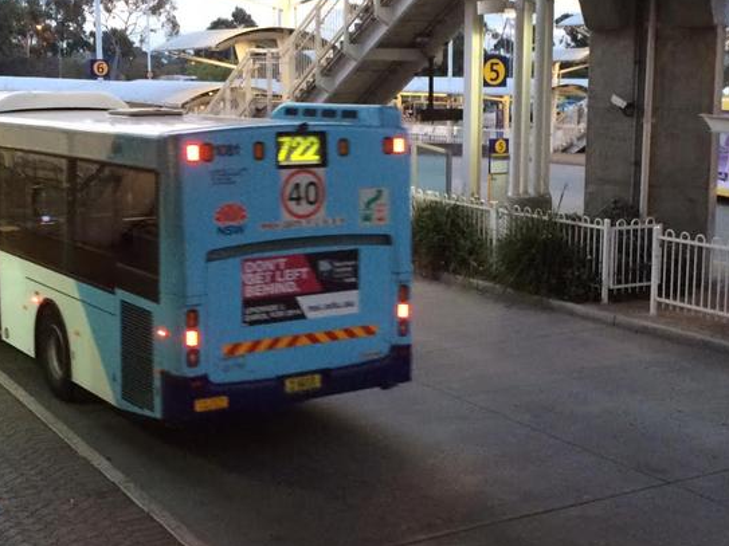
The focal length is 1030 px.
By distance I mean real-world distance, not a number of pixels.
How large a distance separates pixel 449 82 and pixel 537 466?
46.4 metres

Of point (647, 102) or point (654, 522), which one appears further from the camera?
point (647, 102)

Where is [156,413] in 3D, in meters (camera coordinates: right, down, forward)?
(-1.44, 0.98, 7.19)

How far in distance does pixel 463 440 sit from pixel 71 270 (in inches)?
134

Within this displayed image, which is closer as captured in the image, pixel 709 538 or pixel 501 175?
pixel 709 538

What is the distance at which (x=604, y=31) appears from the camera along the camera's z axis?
13.6m

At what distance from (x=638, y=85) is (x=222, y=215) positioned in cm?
809

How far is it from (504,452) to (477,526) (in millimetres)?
1417

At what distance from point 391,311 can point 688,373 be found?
336 cm

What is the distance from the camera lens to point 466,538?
5999 mm

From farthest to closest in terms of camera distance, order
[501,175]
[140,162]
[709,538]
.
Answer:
[501,175] > [140,162] > [709,538]

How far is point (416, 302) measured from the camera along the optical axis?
13.1m

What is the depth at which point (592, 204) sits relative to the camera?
14172 mm

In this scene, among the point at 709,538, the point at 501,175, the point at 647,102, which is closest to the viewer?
the point at 709,538

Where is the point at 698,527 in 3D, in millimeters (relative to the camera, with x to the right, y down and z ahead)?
(2000, 1526, 6136)

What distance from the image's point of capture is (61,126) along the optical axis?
8399 millimetres

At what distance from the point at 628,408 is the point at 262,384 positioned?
3.20m

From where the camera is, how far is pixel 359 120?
7.86 meters

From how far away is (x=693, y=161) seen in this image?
13013 millimetres

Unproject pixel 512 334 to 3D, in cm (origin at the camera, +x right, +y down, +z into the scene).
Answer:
(162, 68, 1128)

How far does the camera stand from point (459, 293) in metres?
13.6

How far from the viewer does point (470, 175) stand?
699 inches

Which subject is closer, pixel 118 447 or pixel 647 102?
pixel 118 447
